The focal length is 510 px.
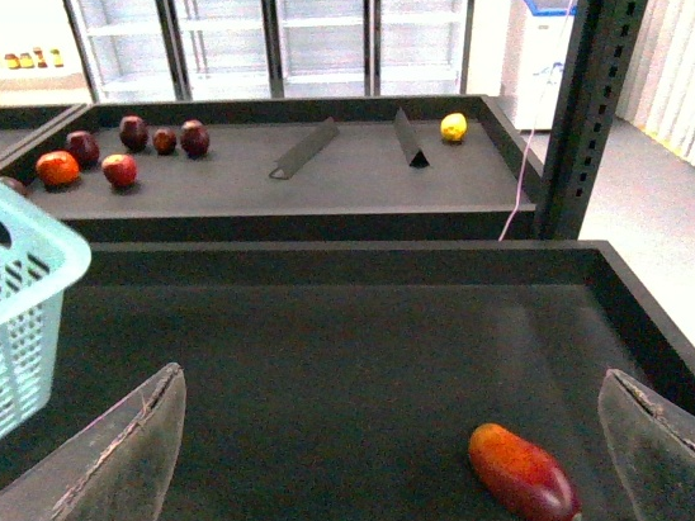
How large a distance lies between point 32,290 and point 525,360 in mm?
569

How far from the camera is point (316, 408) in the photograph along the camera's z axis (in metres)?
0.60

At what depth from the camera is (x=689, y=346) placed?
587 mm

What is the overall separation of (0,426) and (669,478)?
49.9 centimetres

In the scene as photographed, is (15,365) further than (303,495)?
No

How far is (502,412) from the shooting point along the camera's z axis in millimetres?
589

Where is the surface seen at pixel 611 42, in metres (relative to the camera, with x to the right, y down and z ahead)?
(0.339, -0.280, 0.647)

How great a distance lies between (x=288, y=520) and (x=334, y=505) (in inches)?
1.84

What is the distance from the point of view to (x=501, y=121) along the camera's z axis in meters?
1.31

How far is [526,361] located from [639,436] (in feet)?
2.03

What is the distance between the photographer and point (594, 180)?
30.22 inches

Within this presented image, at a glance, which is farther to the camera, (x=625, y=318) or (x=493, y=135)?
(x=493, y=135)

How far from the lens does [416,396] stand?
0.62 m

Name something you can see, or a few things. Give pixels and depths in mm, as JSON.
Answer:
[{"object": "basket", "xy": [1, 306], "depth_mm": 343}]

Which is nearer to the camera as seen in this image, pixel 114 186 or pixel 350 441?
pixel 350 441

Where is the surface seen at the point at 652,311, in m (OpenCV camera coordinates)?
(0.396, 0.066, 0.648)

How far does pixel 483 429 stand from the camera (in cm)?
52.7

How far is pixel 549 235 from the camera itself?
838mm
